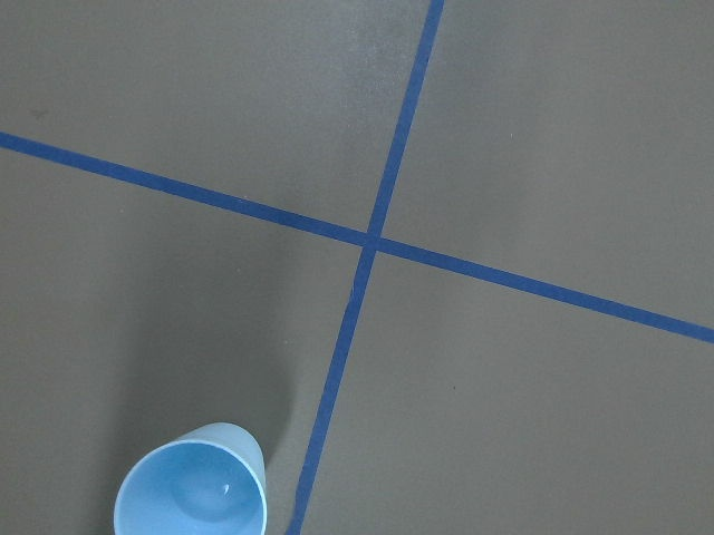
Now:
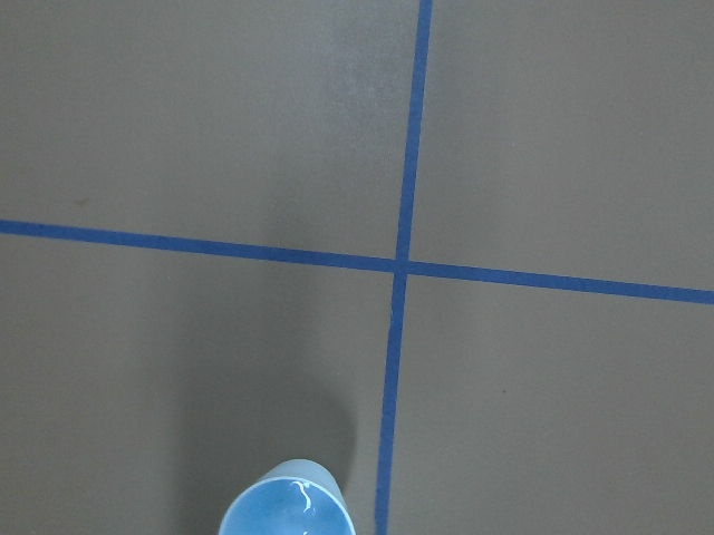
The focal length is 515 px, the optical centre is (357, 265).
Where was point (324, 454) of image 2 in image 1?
[256, 422]
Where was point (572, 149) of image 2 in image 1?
[571, 151]
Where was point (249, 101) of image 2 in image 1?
[240, 38]
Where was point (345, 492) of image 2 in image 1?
[269, 464]
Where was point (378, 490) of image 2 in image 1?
[306, 468]
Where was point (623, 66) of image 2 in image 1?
[639, 74]
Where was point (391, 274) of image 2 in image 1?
[359, 248]
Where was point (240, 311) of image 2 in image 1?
[193, 259]
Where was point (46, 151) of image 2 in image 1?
[12, 51]
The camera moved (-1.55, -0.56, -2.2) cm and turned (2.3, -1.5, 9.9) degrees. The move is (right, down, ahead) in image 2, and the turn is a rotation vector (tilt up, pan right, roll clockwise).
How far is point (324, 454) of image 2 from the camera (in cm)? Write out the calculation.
In image 1: (256, 422)
Lens distortion: small
Without the rotation = (256, 422) rotated by (-2.3, 1.5, -9.9) degrees = (299, 458)
Parallax in x = 299 - 324 = -25 px
Pixels from centre = 299 - 357 = -58 px
Depth = (focal length * move right - pixels from centre * move ahead) / parallax = (515 * (-1.55) - (-58) * (-2.2)) / (-25) = (-798.25 - 127.6) / (-25) = -925.85 / (-25) = 37.0 cm
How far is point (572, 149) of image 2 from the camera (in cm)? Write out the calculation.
In image 1: (571, 151)
Lens distortion: small
Without the rotation = (571, 151) rotated by (-2.3, 1.5, -9.9) degrees = (564, 135)
Parallax in y = 135 - 149 = -14 px
Pixels from centre = 135 - 265 = -130 px
Depth = (focal length * move down - pixels from centre * move ahead) / parallax = (515 * (-0.56) - (-130) * (-2.2)) / (-14) = (-288.4 - 286) / (-14) = -574.4 / (-14) = 41.0 cm
